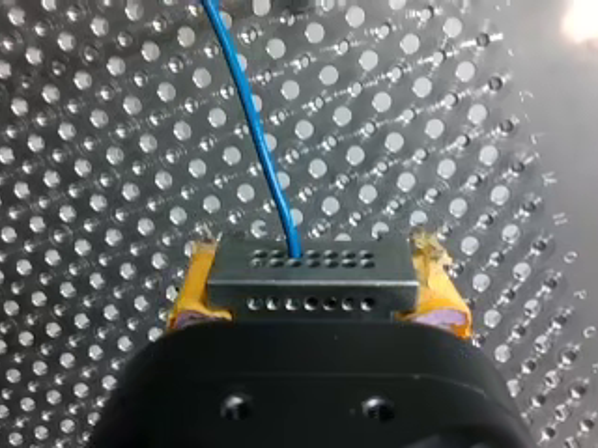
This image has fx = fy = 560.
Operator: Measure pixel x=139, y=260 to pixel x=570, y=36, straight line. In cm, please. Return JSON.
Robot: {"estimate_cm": 24.2}
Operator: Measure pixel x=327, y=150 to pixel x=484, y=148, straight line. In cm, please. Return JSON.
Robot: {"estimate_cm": 7.5}
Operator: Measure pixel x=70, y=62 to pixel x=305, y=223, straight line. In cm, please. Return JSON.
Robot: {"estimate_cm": 14.6}
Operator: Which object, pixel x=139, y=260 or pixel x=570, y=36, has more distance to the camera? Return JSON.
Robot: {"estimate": "pixel x=139, y=260"}
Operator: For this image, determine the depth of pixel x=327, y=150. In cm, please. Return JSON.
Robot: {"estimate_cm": 27.9}
